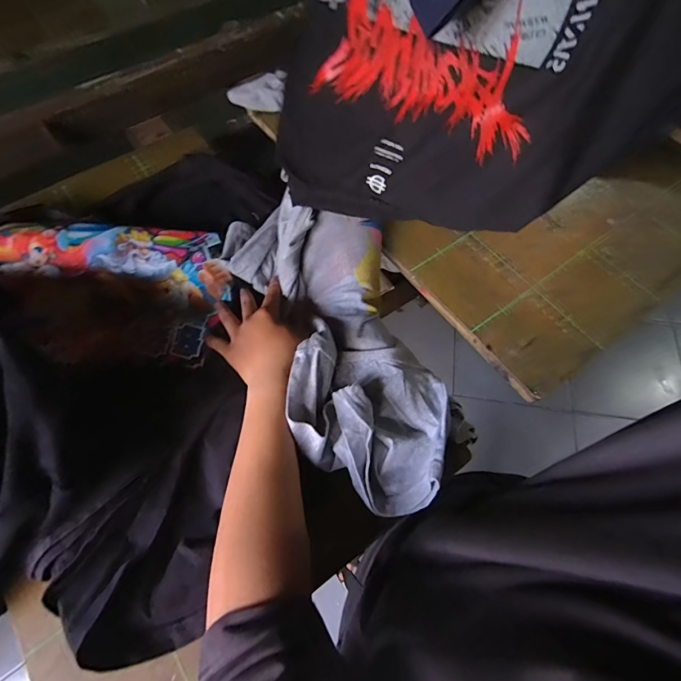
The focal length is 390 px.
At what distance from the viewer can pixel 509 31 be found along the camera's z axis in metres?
0.293

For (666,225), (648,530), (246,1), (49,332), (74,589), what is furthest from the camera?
(246,1)

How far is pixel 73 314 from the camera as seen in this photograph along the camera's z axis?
17.58 inches

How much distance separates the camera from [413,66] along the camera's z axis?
36.0 centimetres

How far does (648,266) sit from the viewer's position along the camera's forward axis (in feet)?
1.518

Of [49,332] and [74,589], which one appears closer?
[74,589]

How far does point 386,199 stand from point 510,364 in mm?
218

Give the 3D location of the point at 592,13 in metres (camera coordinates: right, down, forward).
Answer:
(0.162, -0.211, 0.253)

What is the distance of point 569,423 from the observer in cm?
129.0

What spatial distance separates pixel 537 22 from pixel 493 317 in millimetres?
258

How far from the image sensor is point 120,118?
0.589 m

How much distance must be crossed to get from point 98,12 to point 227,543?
37.77 inches

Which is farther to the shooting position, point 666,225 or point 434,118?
point 666,225

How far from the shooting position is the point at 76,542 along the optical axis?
316 millimetres

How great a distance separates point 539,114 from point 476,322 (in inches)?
8.04

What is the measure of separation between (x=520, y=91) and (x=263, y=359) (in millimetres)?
296

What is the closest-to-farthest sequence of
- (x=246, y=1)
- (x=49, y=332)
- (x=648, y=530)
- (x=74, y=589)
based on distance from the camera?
(x=648, y=530), (x=74, y=589), (x=49, y=332), (x=246, y=1)

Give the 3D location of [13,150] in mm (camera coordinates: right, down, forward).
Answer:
(-444, -258, 533)

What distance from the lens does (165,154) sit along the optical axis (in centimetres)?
55.3

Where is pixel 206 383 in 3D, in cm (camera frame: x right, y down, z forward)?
(-13.6, 4.4, 39.8)

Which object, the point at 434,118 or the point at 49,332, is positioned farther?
the point at 49,332

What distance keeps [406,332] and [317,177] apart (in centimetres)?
91.4

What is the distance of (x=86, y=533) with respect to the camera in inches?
12.59
